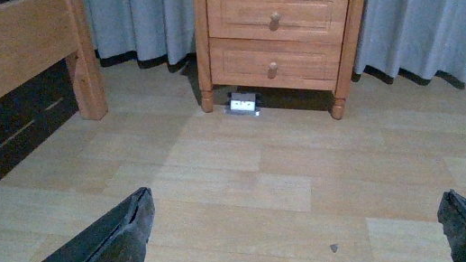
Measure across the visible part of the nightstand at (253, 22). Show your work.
Actual span ≈ 43.3 cm
Endpoints: (195, 19), (359, 28)
Span in the image = √((359 − 195)² + (28 − 19)²) = 164 px
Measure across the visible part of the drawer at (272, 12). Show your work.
Actual span ≈ 36.0 cm
Endpoints: (207, 10), (345, 16)
Span in the image = √((345 − 207)² + (16 − 10)²) = 138 px
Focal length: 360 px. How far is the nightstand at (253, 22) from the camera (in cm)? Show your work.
Distance = focal length × actual span / span in the image = 360 × 43.3 / 164 = 95.0 cm
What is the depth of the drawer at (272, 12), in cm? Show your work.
Distance = focal length × actual span / span in the image = 360 × 36.0 / 138 = 93.9 cm
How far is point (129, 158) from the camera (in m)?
0.966
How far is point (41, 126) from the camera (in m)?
1.051
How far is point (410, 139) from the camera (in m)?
1.057
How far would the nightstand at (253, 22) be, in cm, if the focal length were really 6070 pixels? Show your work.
Distance = focal length × actual span / span in the image = 6070 × 43.3 / 164 = 1602.6 cm
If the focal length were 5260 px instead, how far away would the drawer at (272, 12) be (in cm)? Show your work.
Distance = focal length × actual span / span in the image = 5260 × 36.0 / 138 = 1372.2 cm
